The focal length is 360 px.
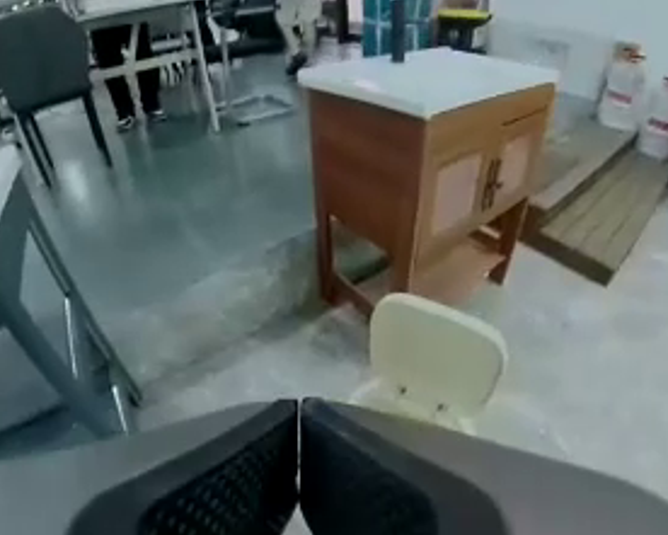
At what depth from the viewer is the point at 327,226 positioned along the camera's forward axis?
43.83 inches

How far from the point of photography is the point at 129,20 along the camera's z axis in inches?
63.59

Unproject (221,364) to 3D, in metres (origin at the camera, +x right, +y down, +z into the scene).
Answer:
(-0.356, 0.315, 1.133)

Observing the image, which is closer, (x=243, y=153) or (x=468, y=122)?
(x=468, y=122)

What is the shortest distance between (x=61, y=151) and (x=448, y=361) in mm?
2484

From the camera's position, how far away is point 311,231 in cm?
117.3

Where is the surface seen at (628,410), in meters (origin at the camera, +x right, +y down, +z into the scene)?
(0.910, 0.455, 0.962)

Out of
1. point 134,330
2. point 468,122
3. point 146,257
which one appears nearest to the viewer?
point 468,122

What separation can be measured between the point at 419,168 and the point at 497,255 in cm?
78.6

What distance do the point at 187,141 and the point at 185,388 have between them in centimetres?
139.0

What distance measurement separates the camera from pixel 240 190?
55.07 inches

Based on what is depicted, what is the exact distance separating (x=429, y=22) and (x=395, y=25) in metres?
2.55

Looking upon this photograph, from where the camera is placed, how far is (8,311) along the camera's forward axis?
1.142 ft

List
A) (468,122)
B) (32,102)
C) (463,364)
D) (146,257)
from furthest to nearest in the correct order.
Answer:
1. (32,102)
2. (146,257)
3. (468,122)
4. (463,364)

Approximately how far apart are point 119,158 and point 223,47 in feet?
2.77

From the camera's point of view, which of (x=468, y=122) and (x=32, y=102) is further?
(x=32, y=102)

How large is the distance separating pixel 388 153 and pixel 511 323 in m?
0.85

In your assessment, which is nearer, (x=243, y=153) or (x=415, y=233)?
(x=415, y=233)

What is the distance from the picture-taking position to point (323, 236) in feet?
3.75

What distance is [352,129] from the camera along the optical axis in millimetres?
806

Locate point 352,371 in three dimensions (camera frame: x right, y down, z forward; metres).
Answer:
(0.058, 0.323, 1.128)

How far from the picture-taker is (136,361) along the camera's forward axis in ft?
3.25

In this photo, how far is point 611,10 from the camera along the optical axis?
2109 mm
